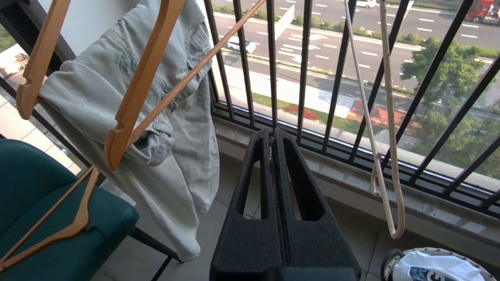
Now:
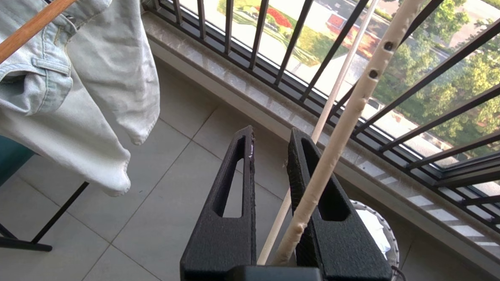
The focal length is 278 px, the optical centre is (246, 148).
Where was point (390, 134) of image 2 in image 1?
[447, 175]
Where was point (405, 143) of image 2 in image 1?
[466, 181]
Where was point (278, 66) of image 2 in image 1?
[322, 135]
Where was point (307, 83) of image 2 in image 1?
[352, 144]
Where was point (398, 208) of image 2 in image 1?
[493, 258]
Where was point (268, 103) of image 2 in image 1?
[320, 168]
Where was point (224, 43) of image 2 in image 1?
[272, 125]
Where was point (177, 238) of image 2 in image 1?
out of view
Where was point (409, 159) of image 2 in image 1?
[480, 197]
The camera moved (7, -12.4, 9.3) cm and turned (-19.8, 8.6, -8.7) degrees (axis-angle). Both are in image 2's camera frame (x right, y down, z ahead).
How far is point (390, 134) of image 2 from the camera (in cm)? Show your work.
In image 1: (447, 175)
Lens distortion: small
With the camera's turn undone = (447, 175) rotated by (19.8, -8.6, 8.7) degrees = (392, 105)
Disparity in y = 105 − 134 = -29 px
Pixels from centre = 105 − 148 = -43 px
Depth = (focal length × move down − pixels from centre × move ahead) ÷ disparity = (278 × (-12.4) − (-43) × 9.3) ÷ (-29) = (-3447.2 − (-399.9)) ÷ (-29) = -3047.3 ÷ (-29) = 105.1 cm
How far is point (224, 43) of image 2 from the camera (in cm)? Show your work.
In image 1: (272, 125)
Lens distortion: small
With the camera's turn undone = (272, 125) rotated by (19.8, -8.6, 8.7) degrees = (242, 23)
Disparity in y = 23 − 43 = -20 px
Pixels from centre = 23 − 148 = -125 px
Depth = (focal length × move down − pixels from centre × move ahead) ÷ disparity = (278 × (-12.4) − (-125) × 9.3) ÷ (-20) = (-3447.2 − (-1162.5)) ÷ (-20) = -2284.7 ÷ (-20) = 114.2 cm
